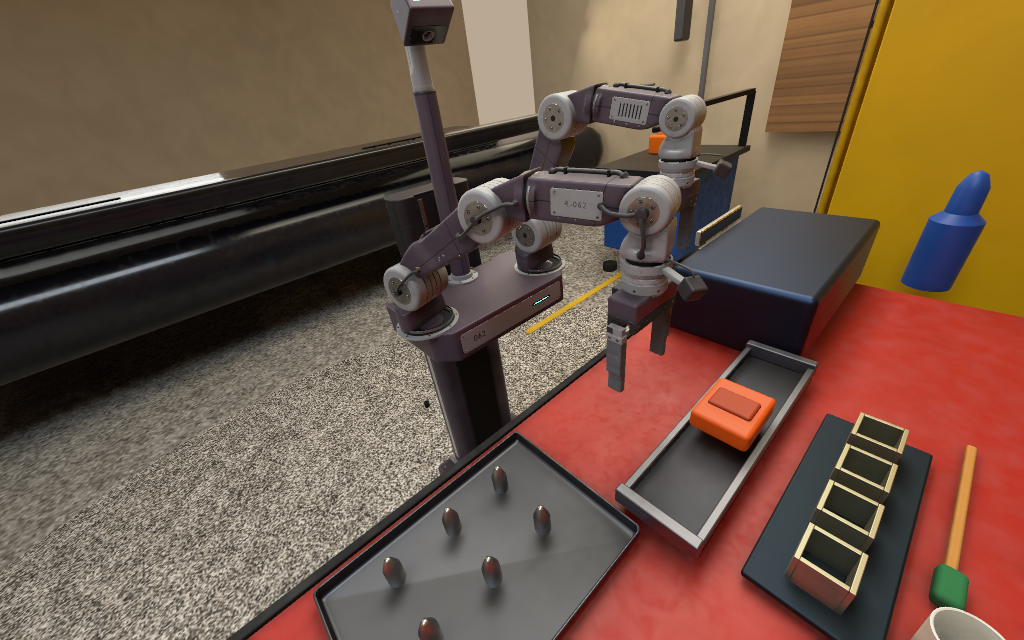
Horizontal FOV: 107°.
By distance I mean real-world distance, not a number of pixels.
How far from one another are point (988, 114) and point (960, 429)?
2.998ft

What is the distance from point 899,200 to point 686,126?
1.032 meters

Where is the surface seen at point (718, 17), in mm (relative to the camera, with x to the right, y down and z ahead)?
(1659, -2430, 3046)

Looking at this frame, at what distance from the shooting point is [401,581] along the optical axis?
53.9cm

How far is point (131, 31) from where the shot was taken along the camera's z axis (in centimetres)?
395.3

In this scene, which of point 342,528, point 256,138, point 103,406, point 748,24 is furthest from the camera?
point 256,138

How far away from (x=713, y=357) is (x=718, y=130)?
3.354 meters

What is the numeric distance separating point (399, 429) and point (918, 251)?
6.854ft

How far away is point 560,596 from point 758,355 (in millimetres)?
644

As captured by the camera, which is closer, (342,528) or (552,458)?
(552,458)

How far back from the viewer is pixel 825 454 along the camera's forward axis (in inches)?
24.84

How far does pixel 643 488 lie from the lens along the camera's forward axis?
61.2 centimetres

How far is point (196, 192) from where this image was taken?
6.537 feet

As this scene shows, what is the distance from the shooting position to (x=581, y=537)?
1.905 ft

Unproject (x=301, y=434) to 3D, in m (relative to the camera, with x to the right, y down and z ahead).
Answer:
(-1.141, 0.620, 2.055)

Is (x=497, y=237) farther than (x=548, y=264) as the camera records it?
No

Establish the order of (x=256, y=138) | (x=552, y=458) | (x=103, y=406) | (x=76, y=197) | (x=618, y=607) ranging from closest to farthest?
1. (x=618, y=607)
2. (x=552, y=458)
3. (x=103, y=406)
4. (x=76, y=197)
5. (x=256, y=138)

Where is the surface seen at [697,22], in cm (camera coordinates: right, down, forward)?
(154.7, -248.0, 316.3)

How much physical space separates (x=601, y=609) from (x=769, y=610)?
20.9 centimetres

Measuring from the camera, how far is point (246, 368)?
267.3 cm

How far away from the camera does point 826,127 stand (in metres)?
2.764

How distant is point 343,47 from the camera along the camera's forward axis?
205.55 inches

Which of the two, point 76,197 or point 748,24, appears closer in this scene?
point 748,24
